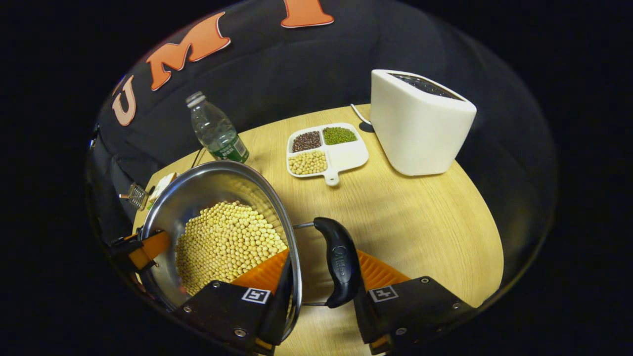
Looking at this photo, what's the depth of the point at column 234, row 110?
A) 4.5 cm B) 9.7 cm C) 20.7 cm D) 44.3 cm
D)
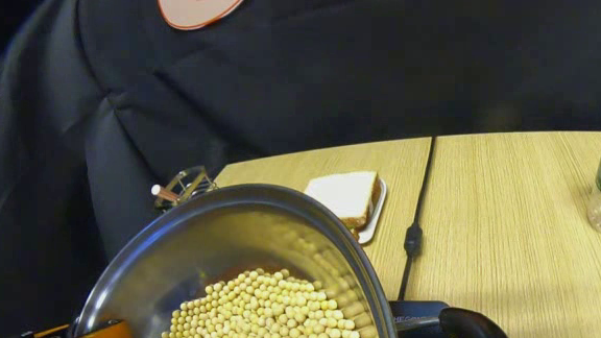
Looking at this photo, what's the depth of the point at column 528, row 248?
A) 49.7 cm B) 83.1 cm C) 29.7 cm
C)
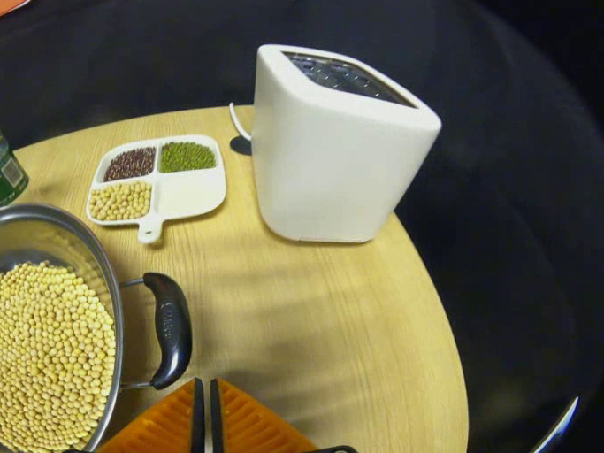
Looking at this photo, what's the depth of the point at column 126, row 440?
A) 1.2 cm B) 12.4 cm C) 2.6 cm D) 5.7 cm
D)
